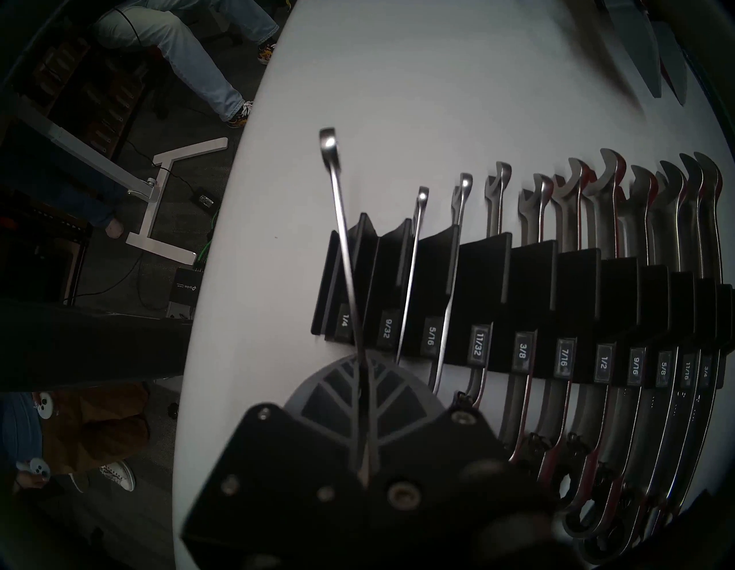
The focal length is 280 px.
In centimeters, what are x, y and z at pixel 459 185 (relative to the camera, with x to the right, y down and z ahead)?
(5.3, -5.3, 14.8)

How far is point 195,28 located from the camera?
1498mm

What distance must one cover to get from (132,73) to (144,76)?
8.6cm

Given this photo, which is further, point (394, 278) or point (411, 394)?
point (394, 278)

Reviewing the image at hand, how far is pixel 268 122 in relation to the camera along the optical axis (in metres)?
0.174

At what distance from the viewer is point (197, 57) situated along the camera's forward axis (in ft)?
3.047

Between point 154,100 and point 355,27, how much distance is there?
1.948m

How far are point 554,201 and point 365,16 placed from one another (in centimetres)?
19.9

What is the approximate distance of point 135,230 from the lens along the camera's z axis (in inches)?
49.53

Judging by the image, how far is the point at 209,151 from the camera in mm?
1267

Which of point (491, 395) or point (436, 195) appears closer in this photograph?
point (491, 395)

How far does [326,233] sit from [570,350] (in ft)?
0.420

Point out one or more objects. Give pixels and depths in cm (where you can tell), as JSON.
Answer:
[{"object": "slim silver metal wrench", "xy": [338, 207]}, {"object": "long black stepped plastic case", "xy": [533, 278], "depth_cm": 10.2}]

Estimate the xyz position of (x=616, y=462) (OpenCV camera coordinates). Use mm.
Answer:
(118, 84, 99)

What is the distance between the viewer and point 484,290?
0.106 meters

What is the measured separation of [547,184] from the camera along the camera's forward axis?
0.123m

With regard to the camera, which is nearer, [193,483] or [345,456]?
[345,456]

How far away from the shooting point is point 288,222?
0.157 m
